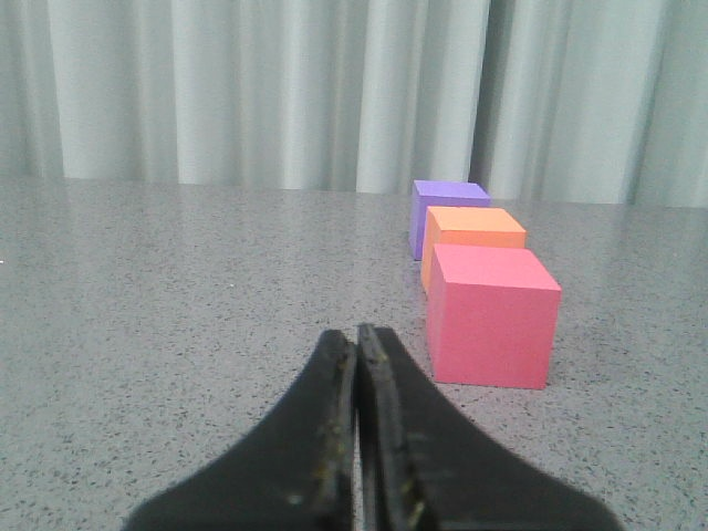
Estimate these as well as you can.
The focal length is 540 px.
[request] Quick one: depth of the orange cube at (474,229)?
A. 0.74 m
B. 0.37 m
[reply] B
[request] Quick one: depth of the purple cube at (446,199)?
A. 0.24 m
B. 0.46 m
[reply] B
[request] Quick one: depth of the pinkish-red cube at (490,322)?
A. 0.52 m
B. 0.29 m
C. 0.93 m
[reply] B
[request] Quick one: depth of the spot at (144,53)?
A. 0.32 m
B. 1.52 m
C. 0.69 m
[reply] C
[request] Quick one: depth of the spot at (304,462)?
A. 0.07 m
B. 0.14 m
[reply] A
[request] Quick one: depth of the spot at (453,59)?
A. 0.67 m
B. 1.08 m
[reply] A
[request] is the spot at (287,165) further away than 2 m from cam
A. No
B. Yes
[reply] A
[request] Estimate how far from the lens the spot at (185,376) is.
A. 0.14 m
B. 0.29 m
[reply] B
